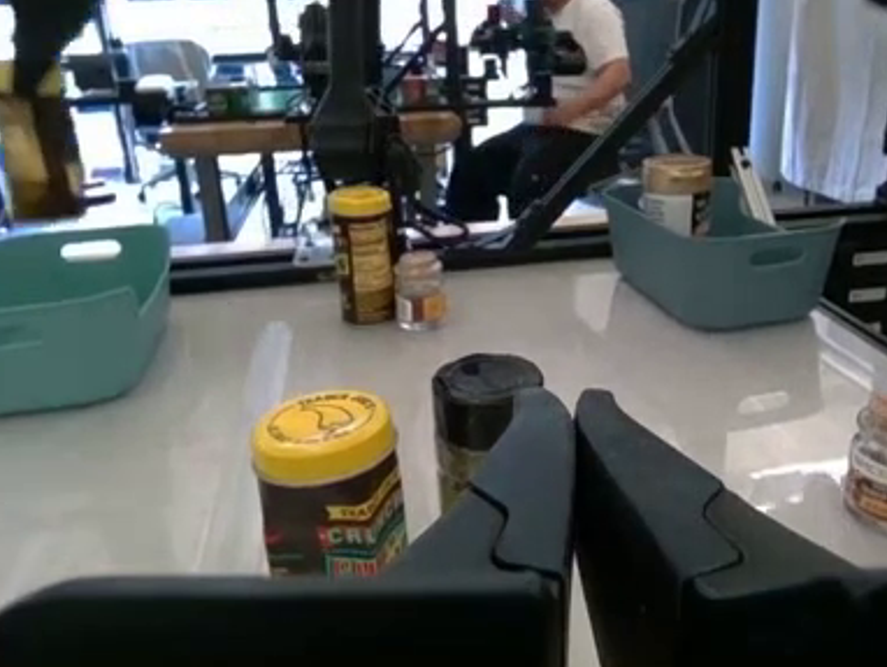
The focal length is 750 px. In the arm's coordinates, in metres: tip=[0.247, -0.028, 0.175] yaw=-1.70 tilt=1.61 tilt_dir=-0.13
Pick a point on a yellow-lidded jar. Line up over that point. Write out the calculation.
Yellow-lidded jar: at (326, 484)
Where the gripper would land: below the image
Gap right in the image ~ -0.069 m
Gap up in the image ~ 0.118 m
Image right, in the arm's axes = (cos(yaw), sin(yaw)) = (cos(-1.70), sin(-1.70)) = (-0.129, -0.992)
Image up, in the arm's axes = (-sin(yaw), cos(yaw)) = (0.992, -0.129)
Move = gap right * image right + gap up * image up = -0.069 * (-0.129, -0.992) + 0.118 * (0.992, -0.129) = (0.126, 0.053) m
Goal = tip + move = (0.247, -0.028) + (0.126, 0.053) = (0.373, 0.025) m
Length of the move = sqrt(0.126**2 + 0.053**2) = 0.137 m
Already lined up (within 0.02 m)? 0.137 >= 0.02, so no
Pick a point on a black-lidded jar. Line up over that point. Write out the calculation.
Black-lidded jar: at (484, 405)
Where the gripper would land: below the image
Gap right in the image ~ -0.018 m
Gap up in the image ~ 0.167 m
Image right, in the arm's axes = (cos(yaw), sin(yaw)) = (cos(-1.70), sin(-1.70)) = (-0.129, -0.992)
Image up, in the arm's axes = (-sin(yaw), cos(yaw)) = (0.992, -0.129)
Move = gap right * image right + gap up * image up = -0.018 * (-0.129, -0.992) + 0.167 * (0.992, -0.129) = (0.168, -0.004) m
Goal = tip + move = (0.247, -0.028) + (0.168, -0.004) = (0.415, -0.032) m
Length of the move = sqrt(0.168**2 + (-0.004)**2) = 0.168 m
Already lined up (within 0.02 m)? 0.168 >= 0.02, so no
